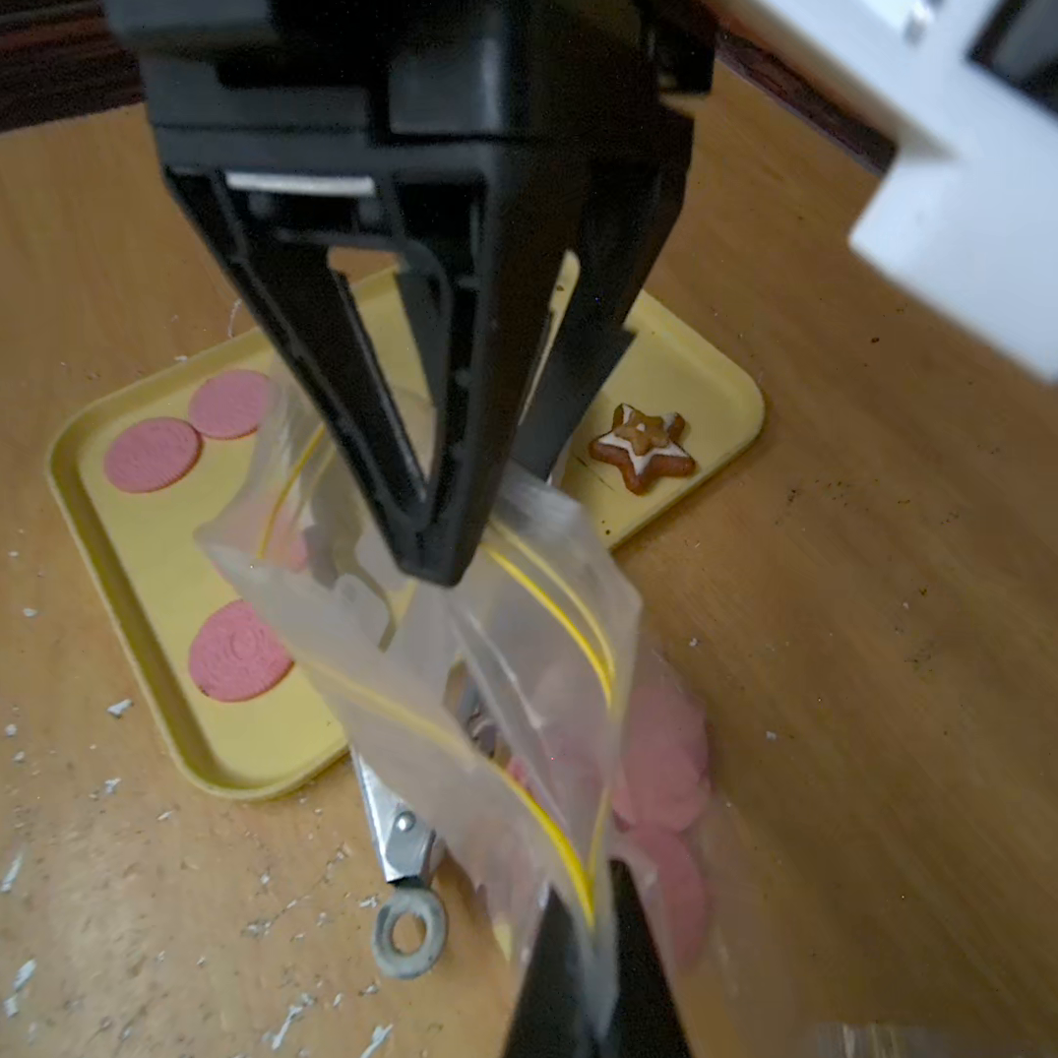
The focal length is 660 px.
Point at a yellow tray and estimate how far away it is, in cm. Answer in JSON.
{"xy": [253, 746], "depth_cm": 25.4}
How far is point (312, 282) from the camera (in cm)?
10.9
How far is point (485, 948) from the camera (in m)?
0.22
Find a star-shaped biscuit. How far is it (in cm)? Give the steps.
Location: (640, 447)
Opposite edges: (613, 417), (680, 475)
Size in the image = sqrt((680 - 613)**2 + (475 - 417)**2) = 89 px
True size ~ 4.3 cm
Distance from the camera = focal length * true size / size in the image = 660 * 4.3 / 89 = 31.9 cm
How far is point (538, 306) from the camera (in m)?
0.10
